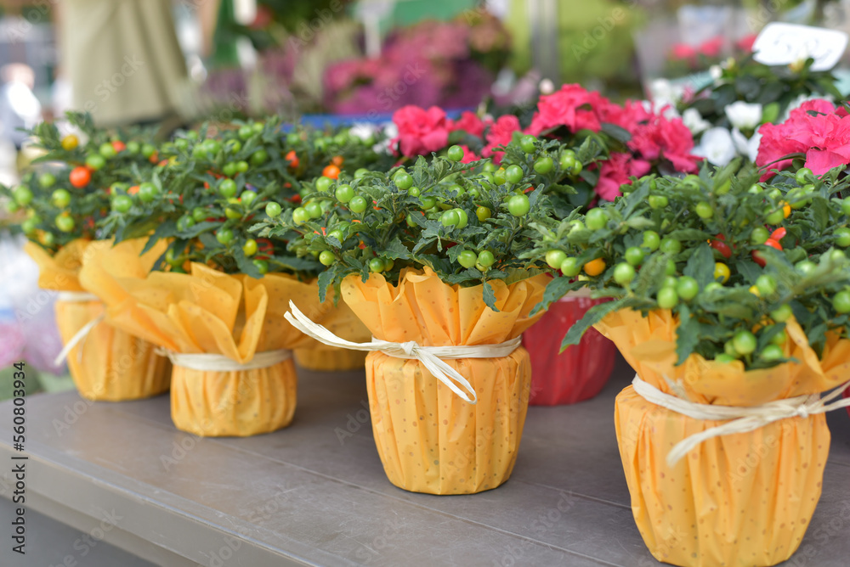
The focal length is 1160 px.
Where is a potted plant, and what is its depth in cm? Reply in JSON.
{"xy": [433, 302], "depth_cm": 82.3}
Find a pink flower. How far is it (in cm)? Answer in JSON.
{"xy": [657, 137], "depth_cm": 96.6}
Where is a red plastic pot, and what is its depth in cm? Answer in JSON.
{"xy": [570, 362], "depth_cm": 102.4}
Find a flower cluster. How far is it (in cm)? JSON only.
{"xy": [564, 126], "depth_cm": 94.4}
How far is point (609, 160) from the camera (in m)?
0.94
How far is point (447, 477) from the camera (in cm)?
85.8
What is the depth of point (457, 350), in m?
0.83
